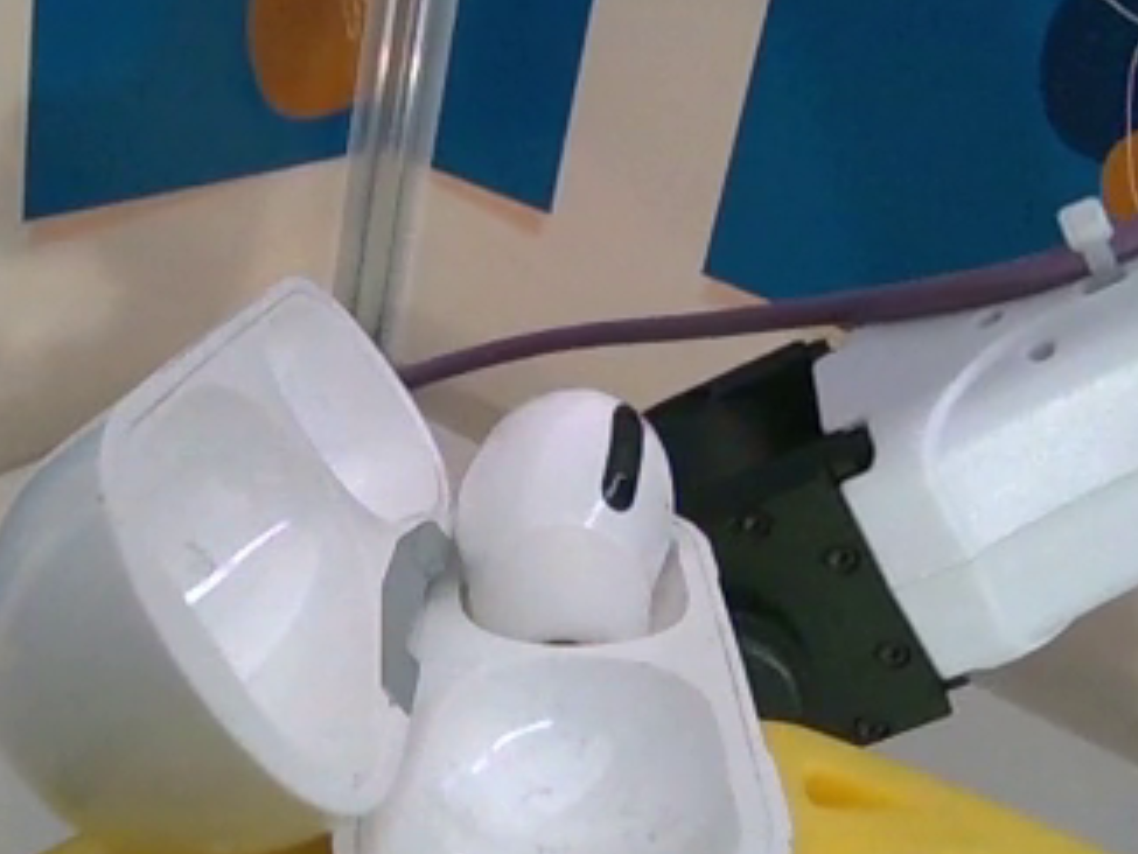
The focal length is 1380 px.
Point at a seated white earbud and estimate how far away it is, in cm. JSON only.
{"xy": [569, 488], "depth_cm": 8.4}
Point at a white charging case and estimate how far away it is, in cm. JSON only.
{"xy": [561, 838], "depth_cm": 6.0}
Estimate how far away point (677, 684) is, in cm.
6.9
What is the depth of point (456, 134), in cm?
90.3
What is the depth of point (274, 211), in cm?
87.0
